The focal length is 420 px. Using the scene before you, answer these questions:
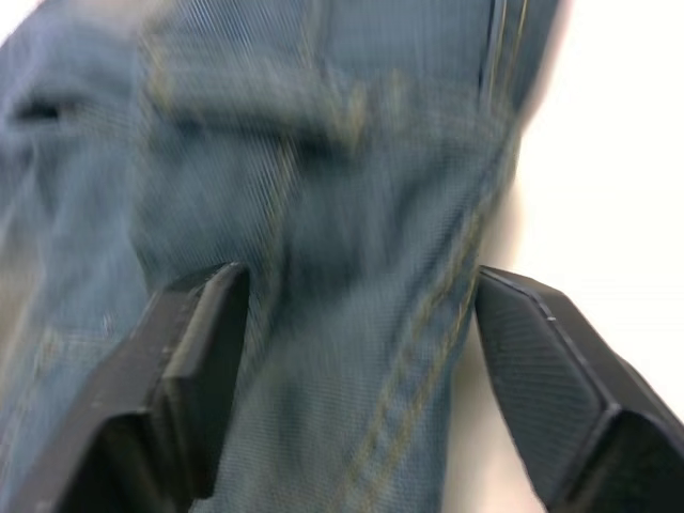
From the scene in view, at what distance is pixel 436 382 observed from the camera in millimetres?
90

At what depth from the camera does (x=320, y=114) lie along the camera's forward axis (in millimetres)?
92

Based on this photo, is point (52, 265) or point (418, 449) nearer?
point (418, 449)

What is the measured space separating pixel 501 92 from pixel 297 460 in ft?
0.346

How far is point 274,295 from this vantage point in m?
0.102

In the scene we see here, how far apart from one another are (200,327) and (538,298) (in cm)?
5.7

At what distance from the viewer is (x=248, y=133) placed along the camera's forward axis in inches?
3.68

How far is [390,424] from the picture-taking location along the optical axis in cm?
9.0

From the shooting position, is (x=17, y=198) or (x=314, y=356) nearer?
(x=314, y=356)

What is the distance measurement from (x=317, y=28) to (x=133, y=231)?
67mm

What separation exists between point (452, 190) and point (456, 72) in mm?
33

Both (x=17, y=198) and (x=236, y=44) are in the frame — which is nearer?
(x=236, y=44)

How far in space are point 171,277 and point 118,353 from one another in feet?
0.126

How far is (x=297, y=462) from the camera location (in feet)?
0.322

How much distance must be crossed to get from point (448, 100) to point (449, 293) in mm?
47

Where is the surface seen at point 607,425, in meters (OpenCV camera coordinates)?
(0.037, 0.024, 0.056)

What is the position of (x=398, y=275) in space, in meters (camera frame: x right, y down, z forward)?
(0.013, 0.005, 0.096)

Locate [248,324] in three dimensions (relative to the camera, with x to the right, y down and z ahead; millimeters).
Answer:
(-22, 17, 100)

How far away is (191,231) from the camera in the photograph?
96mm

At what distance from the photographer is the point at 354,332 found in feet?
0.322

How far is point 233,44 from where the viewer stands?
3.77 inches
